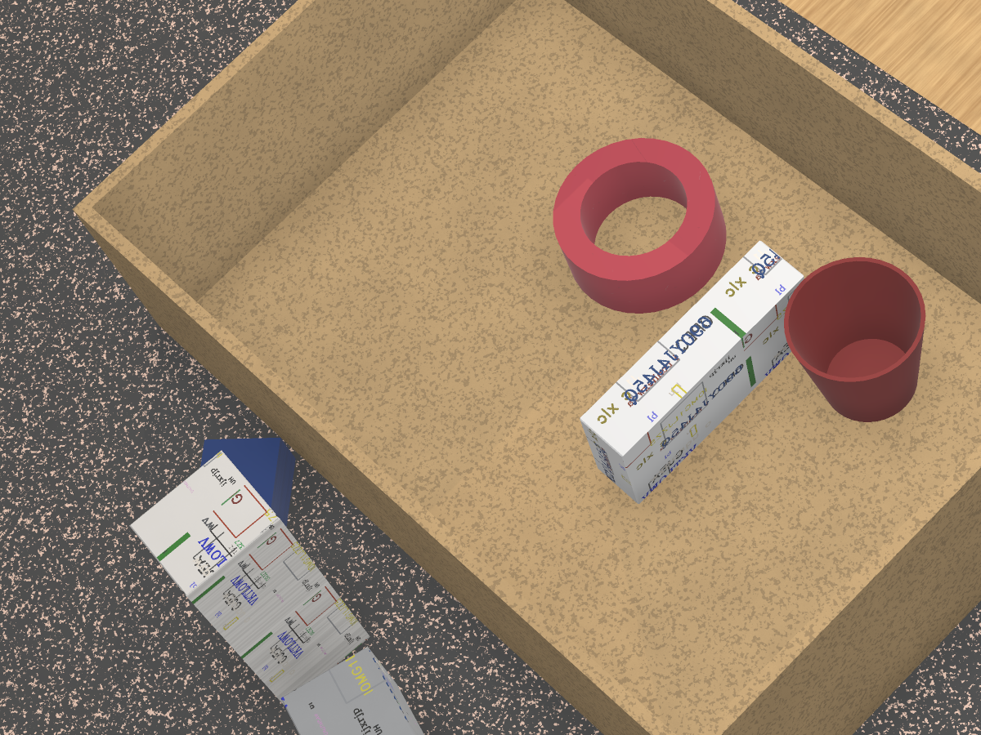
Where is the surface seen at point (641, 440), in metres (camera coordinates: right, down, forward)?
(0.098, 0.047, 1.704)

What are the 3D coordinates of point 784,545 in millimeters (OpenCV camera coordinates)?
(195, 118, 1742)

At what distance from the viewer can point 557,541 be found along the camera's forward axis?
1.783 m

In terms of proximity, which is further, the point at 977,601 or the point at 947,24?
the point at 947,24

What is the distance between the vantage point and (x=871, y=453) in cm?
175.7

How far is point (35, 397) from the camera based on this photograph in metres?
1.945

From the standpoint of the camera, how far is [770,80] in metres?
1.776

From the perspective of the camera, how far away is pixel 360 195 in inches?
76.91

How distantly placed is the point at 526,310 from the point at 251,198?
22.1 centimetres

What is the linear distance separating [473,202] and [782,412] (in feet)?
0.967

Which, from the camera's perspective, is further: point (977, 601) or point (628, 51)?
point (628, 51)

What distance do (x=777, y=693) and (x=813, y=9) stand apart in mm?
1449

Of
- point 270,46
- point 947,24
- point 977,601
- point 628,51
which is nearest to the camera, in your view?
point 977,601

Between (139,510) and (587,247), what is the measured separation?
0.372 m

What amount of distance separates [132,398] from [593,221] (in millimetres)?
361

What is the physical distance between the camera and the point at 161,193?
1842 mm

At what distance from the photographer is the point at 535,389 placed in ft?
6.043

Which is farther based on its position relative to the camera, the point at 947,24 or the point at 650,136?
the point at 947,24

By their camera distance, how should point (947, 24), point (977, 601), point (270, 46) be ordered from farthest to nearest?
point (947, 24), point (270, 46), point (977, 601)

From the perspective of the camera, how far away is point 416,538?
5.563 ft

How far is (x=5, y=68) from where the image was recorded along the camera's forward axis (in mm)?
2097

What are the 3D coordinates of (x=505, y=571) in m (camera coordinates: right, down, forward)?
(0.010, 0.138, 1.783)

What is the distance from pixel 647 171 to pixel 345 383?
26.3cm
